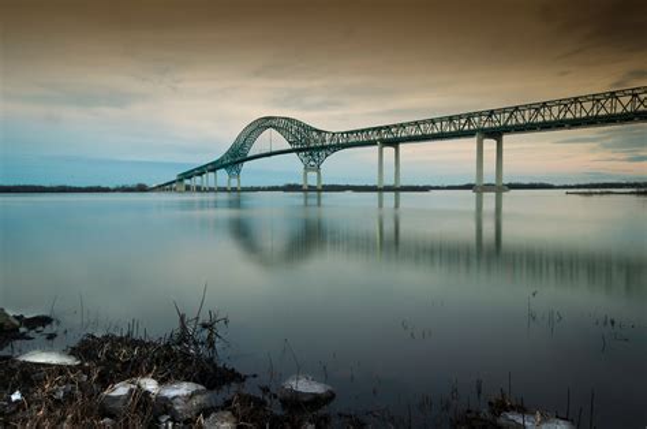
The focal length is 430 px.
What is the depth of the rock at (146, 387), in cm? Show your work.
Endpoints: (136, 379), (158, 391)
Real span: about 29.1 cm
Span in the image = sqrt((158 - 136)^2 + (391 - 379)^2) = 25 px
Distance from the camera = focal length * real span / span in the image = 430 * 29.1 / 25 = 500.5 cm
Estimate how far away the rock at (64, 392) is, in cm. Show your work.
Endpoints: (52, 395), (76, 387)
Real span: about 28.6 cm
Span in the image = sqrt((76 - 52)^2 + (395 - 387)^2) = 25 px
Distance from the camera = focal length * real span / span in the image = 430 * 28.6 / 25 = 491.9 cm
